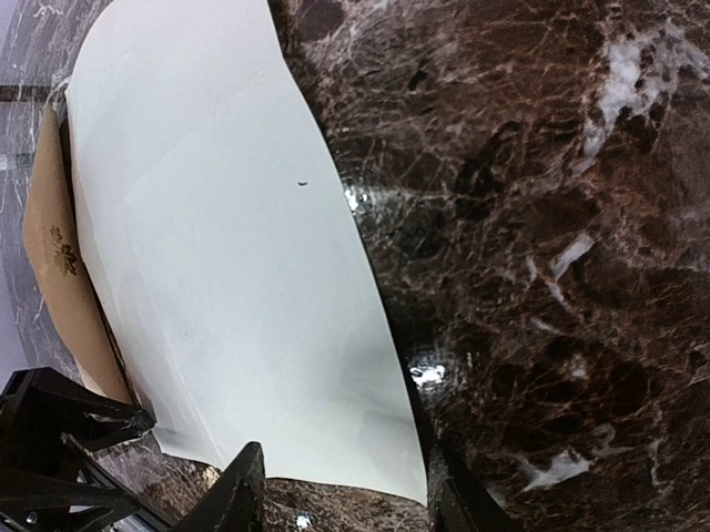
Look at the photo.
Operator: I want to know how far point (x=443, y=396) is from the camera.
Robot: Roughly 90 millimetres.
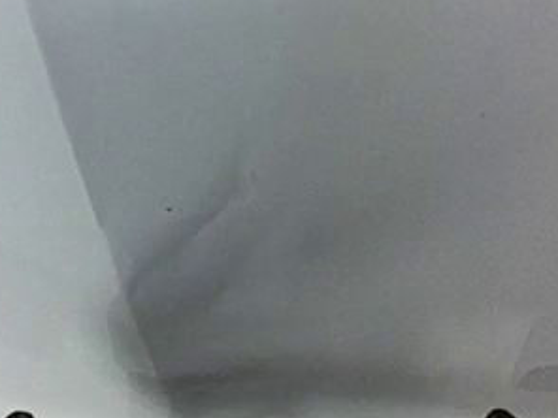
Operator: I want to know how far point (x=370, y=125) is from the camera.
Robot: Roughly 99 millimetres.
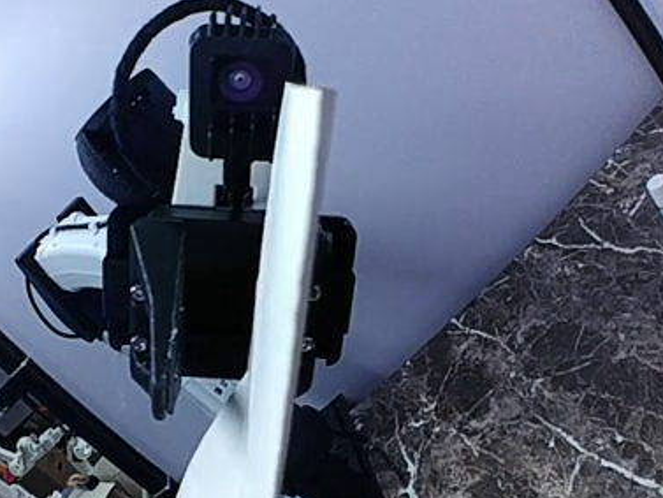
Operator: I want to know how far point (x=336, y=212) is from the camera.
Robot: Roughly 791 millimetres.
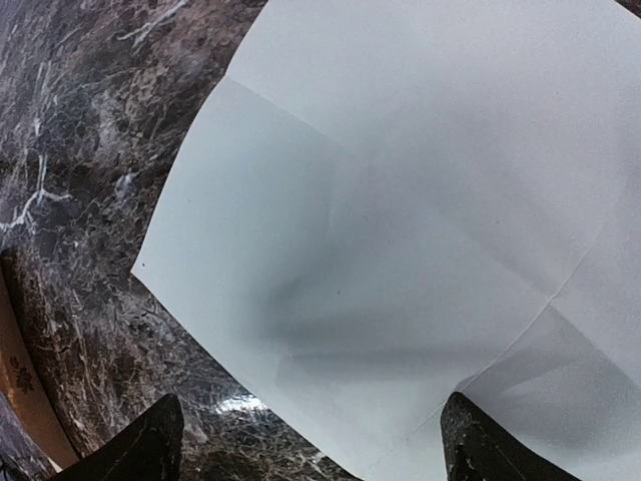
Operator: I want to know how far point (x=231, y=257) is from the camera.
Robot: Roughly 119 millimetres.
